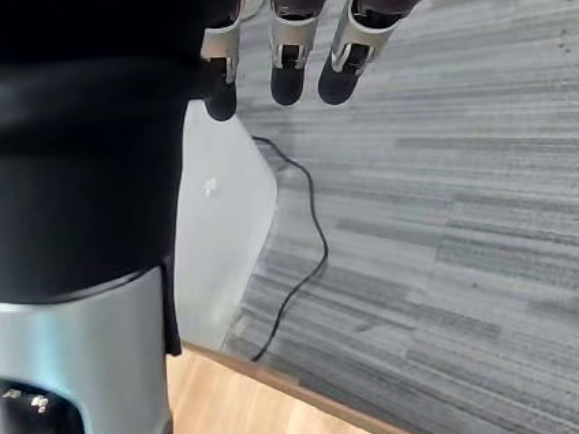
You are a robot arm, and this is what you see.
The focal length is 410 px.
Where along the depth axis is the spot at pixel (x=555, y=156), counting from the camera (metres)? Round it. 0.70 m.
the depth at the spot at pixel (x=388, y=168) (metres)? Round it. 0.84 m.
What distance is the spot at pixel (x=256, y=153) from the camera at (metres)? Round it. 0.90 m.
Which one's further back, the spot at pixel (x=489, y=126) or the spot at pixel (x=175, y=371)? The spot at pixel (x=489, y=126).
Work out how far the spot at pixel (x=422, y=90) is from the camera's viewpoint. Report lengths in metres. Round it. 0.88 m.
